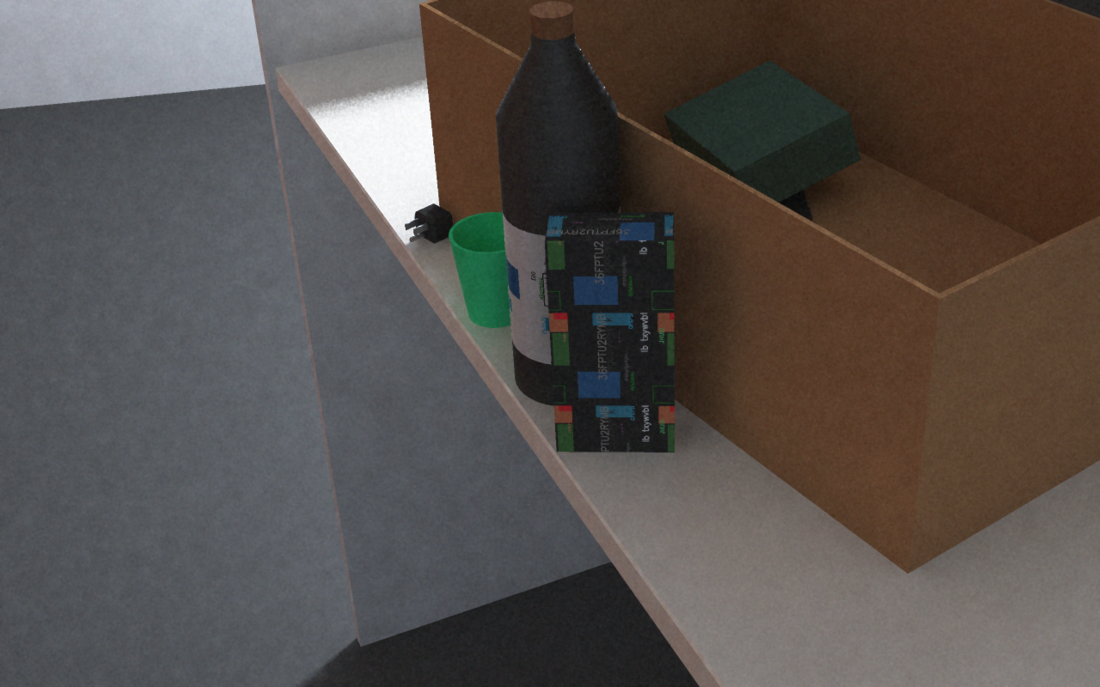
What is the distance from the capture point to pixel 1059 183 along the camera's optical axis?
1324mm

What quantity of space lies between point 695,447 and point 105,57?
305.9cm

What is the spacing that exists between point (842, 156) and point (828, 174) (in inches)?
0.82

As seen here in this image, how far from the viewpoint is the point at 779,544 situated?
3.490ft

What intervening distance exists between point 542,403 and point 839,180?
439mm

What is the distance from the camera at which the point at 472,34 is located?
4.153ft

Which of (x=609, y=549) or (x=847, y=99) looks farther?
(x=847, y=99)

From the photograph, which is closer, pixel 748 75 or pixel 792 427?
pixel 792 427

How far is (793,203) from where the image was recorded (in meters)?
1.428

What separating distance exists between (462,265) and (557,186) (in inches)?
7.73

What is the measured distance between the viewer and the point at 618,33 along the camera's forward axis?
4.800 ft

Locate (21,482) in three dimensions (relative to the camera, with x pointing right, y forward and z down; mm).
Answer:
(-907, 2644, 238)

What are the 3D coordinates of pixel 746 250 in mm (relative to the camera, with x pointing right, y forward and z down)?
(134, 1055, -64)

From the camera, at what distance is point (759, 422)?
111.9 cm

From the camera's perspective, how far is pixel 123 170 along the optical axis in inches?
141.01

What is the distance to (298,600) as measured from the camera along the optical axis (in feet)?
7.783

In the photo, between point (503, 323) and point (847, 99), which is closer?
point (503, 323)
